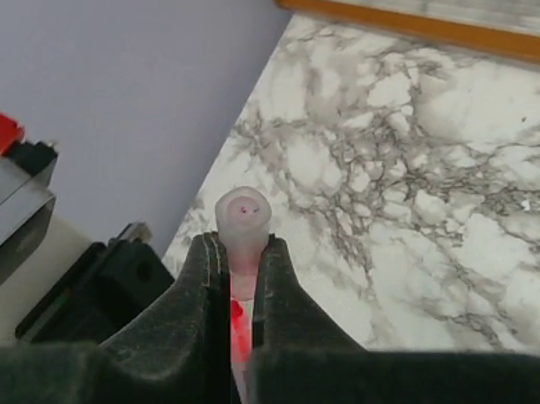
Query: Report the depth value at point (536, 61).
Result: Depth: 405 millimeters.
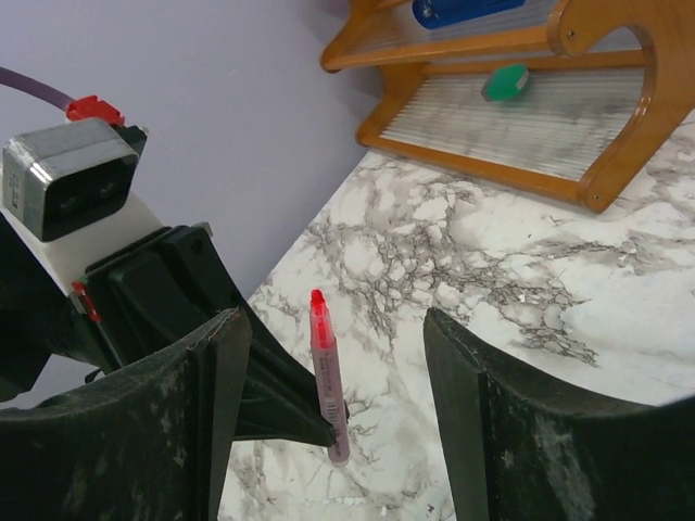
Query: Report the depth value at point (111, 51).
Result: Depth: 604 millimeters.
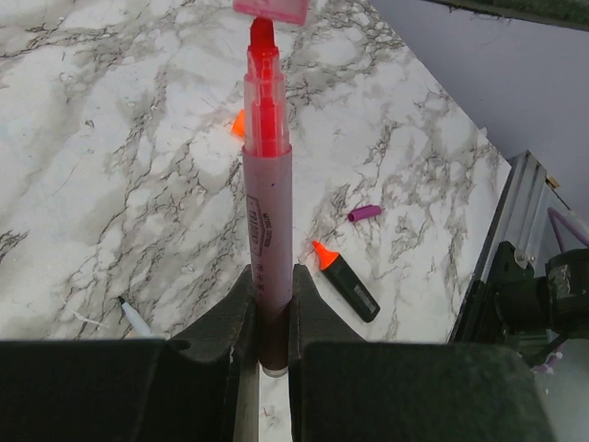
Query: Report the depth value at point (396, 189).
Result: Depth: 466 millimeters.
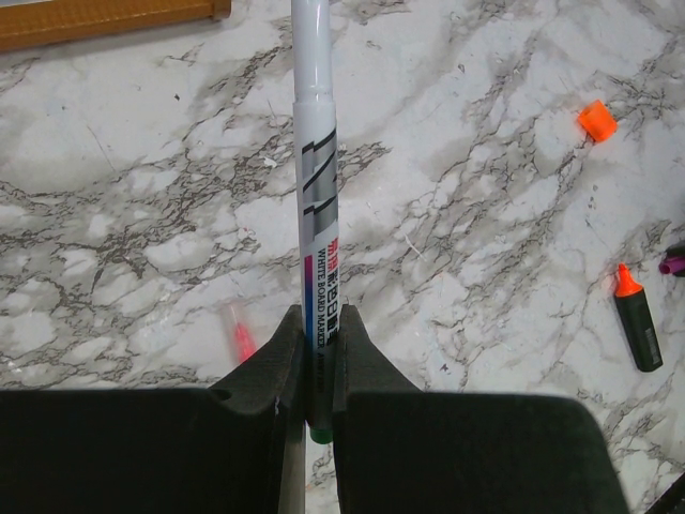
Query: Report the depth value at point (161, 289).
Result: Depth: 255 millimeters.
